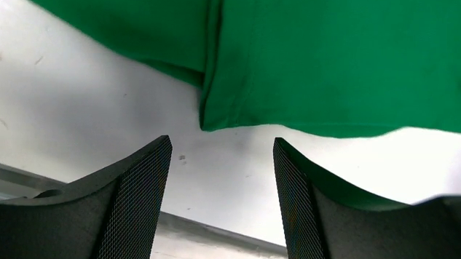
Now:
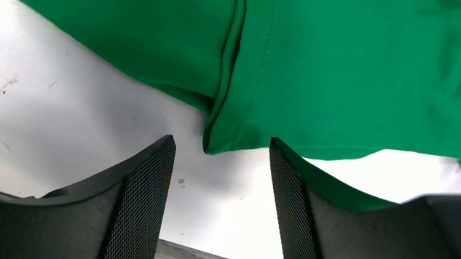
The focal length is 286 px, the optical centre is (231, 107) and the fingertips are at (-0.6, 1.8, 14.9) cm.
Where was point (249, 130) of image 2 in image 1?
[246, 106]
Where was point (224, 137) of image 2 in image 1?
[219, 113]
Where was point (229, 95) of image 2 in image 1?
[218, 70]
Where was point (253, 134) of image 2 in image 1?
[251, 111]
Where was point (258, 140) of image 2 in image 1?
[258, 117]
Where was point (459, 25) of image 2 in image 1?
out of view
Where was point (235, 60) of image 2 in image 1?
[220, 32]
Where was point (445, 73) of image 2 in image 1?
out of view
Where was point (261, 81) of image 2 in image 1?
[252, 53]
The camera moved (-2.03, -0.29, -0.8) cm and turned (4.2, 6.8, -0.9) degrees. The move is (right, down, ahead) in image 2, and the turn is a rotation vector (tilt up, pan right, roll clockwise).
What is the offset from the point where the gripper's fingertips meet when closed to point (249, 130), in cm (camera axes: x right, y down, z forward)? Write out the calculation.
In image 1: (246, 106)
Lens distortion: small
With the camera's turn undone = (246, 106) rotated by (-4.2, -6.8, 0.9) degrees = (212, 127)
Disparity in x = 212 - 249 = -37 px
Pixels from centre = 212 - 231 = -19 px
Depth = (focal length · move right - pixels from centre · move ahead) / disparity = (286 · (-2.03) - (-19) · (-0.8)) / (-37) = (-580.58 - 15.2) / (-37) = -595.78 / (-37) = 16.1 cm
Right of the camera = (x - centre x) · depth / focal length = (249 - 231) · 16.1 / 286 = 1.0 cm
Down from the camera = (y - centre y) · depth / focal length = (130 - 107) · 16.1 / 286 = 1.3 cm
Offset = (right, down, depth) - fingertips = (1.0, 1.3, 16.1) - (-0.6, 1.8, 14.9) = (1.6, -0.5, 1.2) cm
Between the fingers? maybe
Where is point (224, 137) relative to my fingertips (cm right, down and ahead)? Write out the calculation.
In image 1: (219, 113)
Lens distortion: small
With the camera's turn undone = (219, 113) rotated by (-4.2, -6.8, 0.9) degrees = (184, 134)
Disparity in x = 184 - 224 = -40 px
Pixels from centre = 184 - 231 = -47 px
Depth = (focal length · move right - pixels from centre · move ahead) / disparity = (286 · (-2.03) - (-47) · (-0.8)) / (-40) = (-580.58 - 37.6) / (-40) = -618.18 / (-40) = 15.5 cm
Right of the camera = (x - centre x) · depth / focal length = (224 - 231) · 15.5 / 286 = -0.4 cm
Down from the camera = (y - centre y) · depth / focal length = (137 - 107) · 15.5 / 286 = 1.6 cm
Offset = (right, down, depth) - fingertips = (-0.4, 1.6, 15.5) - (-0.6, 1.8, 14.9) = (0.2, -0.2, 0.6) cm
Between the fingers? yes
